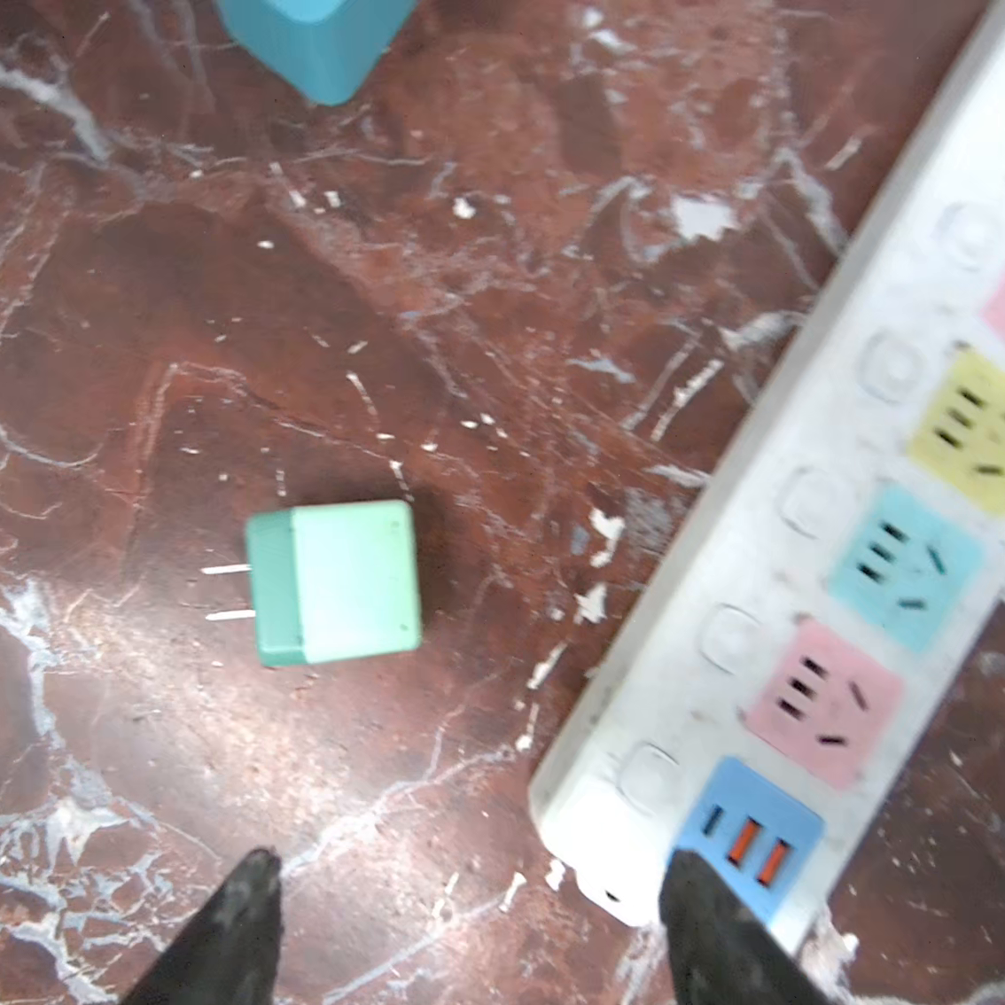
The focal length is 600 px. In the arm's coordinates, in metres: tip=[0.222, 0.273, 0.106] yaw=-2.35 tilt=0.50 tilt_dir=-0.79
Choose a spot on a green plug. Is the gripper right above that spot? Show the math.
Green plug: pixel (337, 603)
Spot straight below the gripper: (457, 713)
Gap right in the picture ≈ -0.034 m
Gap up in the picture ≈ 0.036 m
Picture right, in the arm's axes = (cos(yaw), sin(yaw)) = (cos(-2.35), sin(-2.35)) = (-0.703, -0.711)
Picture up, in the arm's axes = (-sin(yaw), cos(yaw)) = (0.711, -0.703)
Move = gap right × picture right + gap up × picture up = -0.034 × (-0.703, -0.711) + 0.036 × (0.711, -0.703) = (0.049, -0.001) m
Goal = tip + move = (0.222, 0.273) + (0.049, -0.001) = (0.271, 0.272) m
Length of the move = √(0.049² + (-0.001)²) = 0.049 m
Lined up (within 0.02 m)? 0.049 ≥ 0.02, so no
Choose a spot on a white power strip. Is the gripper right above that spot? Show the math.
White power strip: pixel (756, 706)
Spot straight below the gripper: (457, 713)
Gap right in the picture ≈ 0.083 m
Gap up in the picture ≈ 0.009 m
Picture right, in the arm's axes = (cos(yaw), sin(yaw)) = (cos(-2.35), sin(-2.35)) = (-0.703, -0.711)
Picture up, in the arm's axes = (-sin(yaw), cos(yaw)) = (0.711, -0.703)
Move = gap right × picture right + gap up × picture up = 0.083 × (-0.703, -0.711) + 0.009 × (0.711, -0.703) = (-0.052, -0.065) m
Goal = tip + move = (0.222, 0.273) + (-0.052, -0.065) = (0.170, 0.208) m
Length of the move = √((-0.052)² + (-0.065)²) = 0.083 m
Lined up (within 0.02 m)? 0.083 ≥ 0.02, so no
